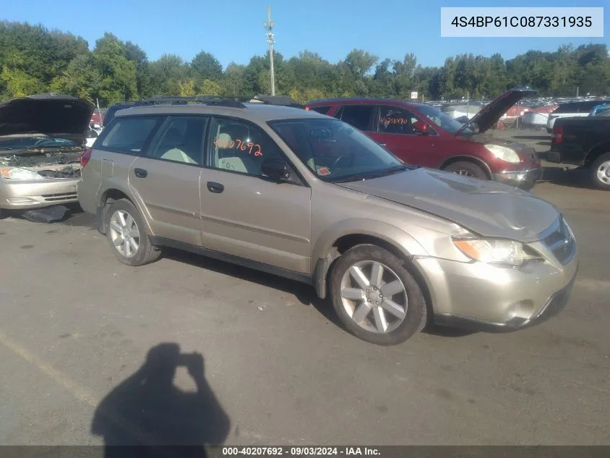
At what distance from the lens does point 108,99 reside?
38925mm

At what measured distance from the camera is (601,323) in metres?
3.95

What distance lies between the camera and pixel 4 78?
37.3 metres

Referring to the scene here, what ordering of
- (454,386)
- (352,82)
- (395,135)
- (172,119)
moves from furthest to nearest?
(352,82), (395,135), (172,119), (454,386)

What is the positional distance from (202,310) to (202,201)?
1.00m

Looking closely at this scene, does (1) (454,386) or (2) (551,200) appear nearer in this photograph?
(1) (454,386)

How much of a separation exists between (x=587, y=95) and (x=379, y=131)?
42.1 metres

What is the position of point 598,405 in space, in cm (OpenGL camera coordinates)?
(172, -103, -292)

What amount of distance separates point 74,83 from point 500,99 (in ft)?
120

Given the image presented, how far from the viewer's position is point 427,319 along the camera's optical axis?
11.5 ft

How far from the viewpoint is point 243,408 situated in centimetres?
299

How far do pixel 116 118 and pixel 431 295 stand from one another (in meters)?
4.27

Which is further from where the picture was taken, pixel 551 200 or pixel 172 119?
pixel 551 200

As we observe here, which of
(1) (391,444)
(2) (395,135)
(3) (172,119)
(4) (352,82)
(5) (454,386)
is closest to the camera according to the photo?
(1) (391,444)

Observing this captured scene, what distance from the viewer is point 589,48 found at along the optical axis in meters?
52.3

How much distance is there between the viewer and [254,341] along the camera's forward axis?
3814mm

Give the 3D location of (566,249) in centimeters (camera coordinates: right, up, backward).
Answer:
(192, -15, -365)

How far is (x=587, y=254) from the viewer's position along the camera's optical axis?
563cm

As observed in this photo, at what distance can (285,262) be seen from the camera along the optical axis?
418 centimetres

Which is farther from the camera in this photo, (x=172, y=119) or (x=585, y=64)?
(x=585, y=64)

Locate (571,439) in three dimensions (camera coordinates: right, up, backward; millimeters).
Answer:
(1422, -1123, -2659)

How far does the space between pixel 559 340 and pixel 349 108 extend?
6257 mm

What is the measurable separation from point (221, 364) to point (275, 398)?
577 millimetres
